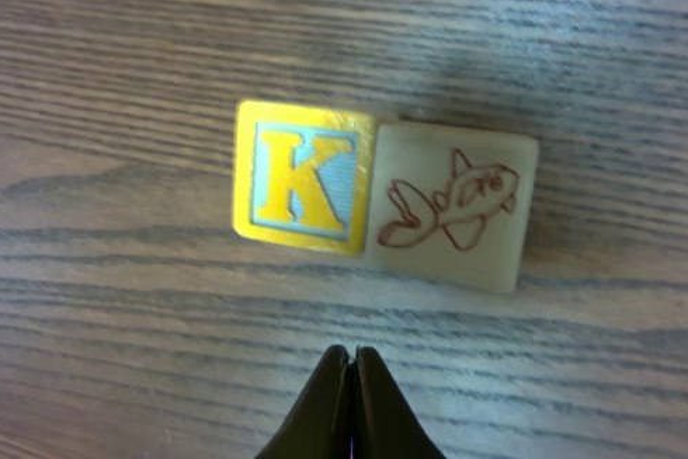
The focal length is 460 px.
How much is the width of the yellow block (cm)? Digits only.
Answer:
2.9
